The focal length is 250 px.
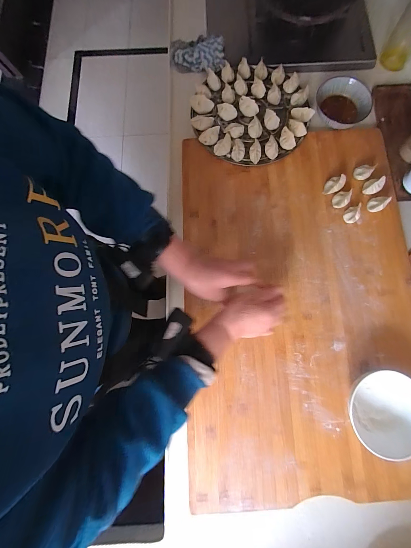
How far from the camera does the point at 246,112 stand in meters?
0.51

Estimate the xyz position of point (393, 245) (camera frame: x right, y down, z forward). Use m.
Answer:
(0.388, -0.061, 0.465)

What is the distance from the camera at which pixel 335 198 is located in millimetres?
463

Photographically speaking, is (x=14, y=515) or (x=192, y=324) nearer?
(x=14, y=515)

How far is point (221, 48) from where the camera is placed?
0.53m

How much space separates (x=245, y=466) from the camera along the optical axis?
45.5cm

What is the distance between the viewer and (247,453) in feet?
1.50

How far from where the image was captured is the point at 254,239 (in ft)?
1.59

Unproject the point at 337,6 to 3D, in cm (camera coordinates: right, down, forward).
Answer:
(29.2, -59.4, 45.3)

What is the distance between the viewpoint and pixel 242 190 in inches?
19.60

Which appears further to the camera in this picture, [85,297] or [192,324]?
[192,324]

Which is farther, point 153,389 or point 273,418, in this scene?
point 273,418

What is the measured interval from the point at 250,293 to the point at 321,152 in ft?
1.20

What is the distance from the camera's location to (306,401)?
0.45 meters

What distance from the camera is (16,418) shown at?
20.3cm

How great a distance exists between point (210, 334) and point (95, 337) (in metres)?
0.15

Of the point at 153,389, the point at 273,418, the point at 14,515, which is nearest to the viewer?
the point at 14,515

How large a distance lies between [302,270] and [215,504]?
42.0 cm

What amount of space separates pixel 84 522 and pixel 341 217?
0.55 metres

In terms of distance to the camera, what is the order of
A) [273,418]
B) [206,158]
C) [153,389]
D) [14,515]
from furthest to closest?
[206,158] → [273,418] → [153,389] → [14,515]

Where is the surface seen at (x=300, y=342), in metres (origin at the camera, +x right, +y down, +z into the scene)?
(0.181, 0.123, 0.461)

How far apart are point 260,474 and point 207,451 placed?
0.313ft

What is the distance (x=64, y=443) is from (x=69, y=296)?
0.12 m
